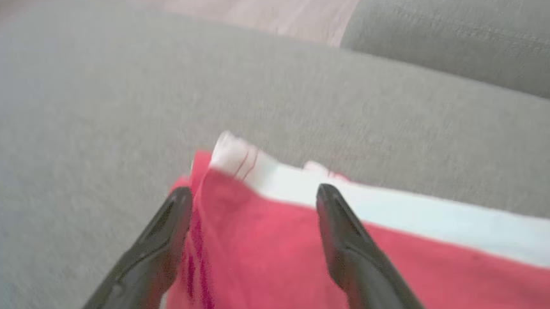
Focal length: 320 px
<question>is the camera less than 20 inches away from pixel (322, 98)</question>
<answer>Yep.</answer>
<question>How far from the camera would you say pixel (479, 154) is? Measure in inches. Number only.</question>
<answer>8.8</answer>
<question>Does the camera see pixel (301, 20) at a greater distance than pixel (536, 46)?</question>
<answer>Yep.</answer>
